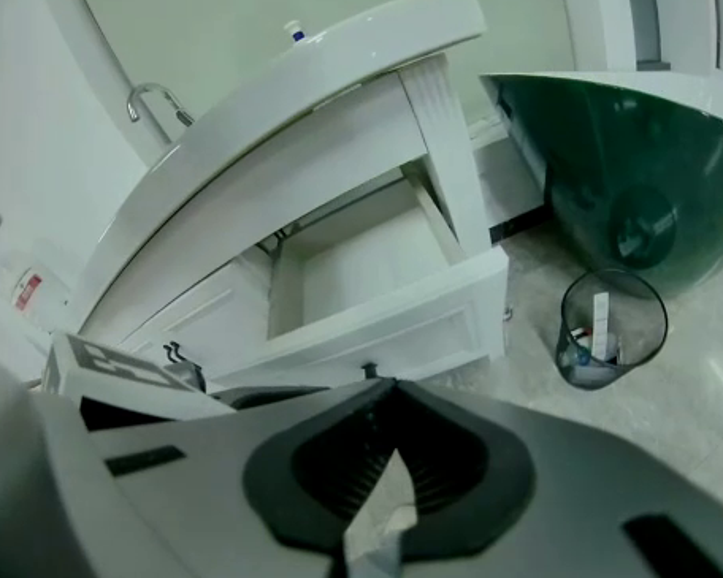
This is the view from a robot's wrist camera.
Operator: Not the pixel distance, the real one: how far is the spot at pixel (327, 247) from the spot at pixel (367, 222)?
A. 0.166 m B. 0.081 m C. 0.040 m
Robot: B
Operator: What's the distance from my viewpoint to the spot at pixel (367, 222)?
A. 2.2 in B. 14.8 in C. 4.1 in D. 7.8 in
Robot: B
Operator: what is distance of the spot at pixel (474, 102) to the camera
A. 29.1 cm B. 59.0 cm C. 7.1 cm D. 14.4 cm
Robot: B
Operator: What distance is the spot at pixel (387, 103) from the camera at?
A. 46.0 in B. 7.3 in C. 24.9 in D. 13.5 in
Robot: B
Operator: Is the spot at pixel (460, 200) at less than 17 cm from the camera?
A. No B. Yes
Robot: A
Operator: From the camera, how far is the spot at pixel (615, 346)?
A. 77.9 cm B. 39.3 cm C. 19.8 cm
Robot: B
